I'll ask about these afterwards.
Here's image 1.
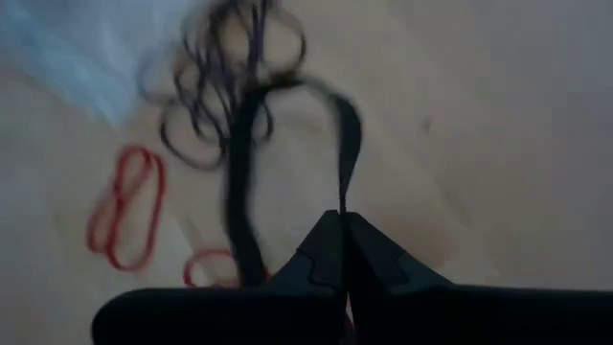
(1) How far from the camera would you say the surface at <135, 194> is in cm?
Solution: 19.6 cm.
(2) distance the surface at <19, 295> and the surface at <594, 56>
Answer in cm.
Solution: 35.9 cm.
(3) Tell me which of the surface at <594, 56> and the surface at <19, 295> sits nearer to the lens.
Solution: The surface at <594, 56>.
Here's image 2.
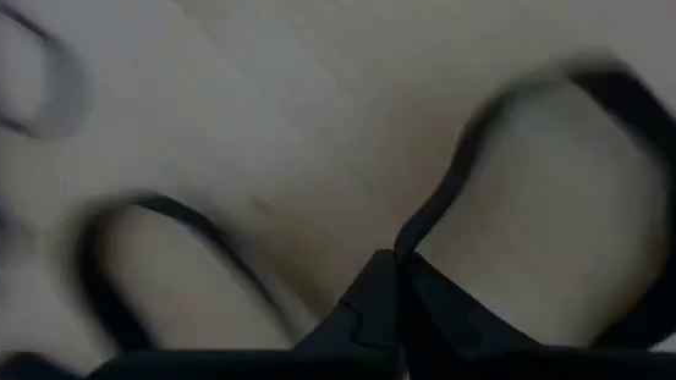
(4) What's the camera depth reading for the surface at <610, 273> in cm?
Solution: 10.9 cm.
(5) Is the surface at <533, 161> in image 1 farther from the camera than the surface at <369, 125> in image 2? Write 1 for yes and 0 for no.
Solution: 1
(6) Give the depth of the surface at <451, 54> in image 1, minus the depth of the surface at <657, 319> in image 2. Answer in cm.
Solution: 4.8 cm.
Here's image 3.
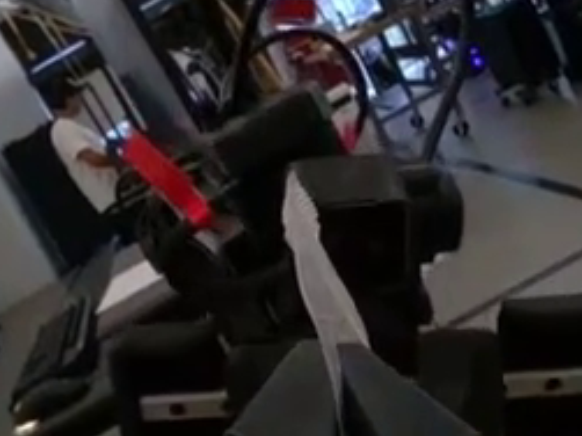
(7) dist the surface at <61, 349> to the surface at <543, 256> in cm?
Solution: 225.2 cm.
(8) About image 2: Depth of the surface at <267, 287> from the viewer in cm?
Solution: 13.2 cm.
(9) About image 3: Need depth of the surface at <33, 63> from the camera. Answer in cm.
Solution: 516.8 cm.
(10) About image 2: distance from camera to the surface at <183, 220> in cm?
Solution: 13.5 cm.
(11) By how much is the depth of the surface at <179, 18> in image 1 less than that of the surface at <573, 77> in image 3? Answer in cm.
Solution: 468.7 cm.
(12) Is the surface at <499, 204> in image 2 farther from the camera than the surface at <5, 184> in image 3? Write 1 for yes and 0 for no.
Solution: 0
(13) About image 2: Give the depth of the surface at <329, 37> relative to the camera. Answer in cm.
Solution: 11.7 cm.
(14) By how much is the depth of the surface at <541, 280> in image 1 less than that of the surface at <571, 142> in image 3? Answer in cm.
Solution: 390.6 cm.
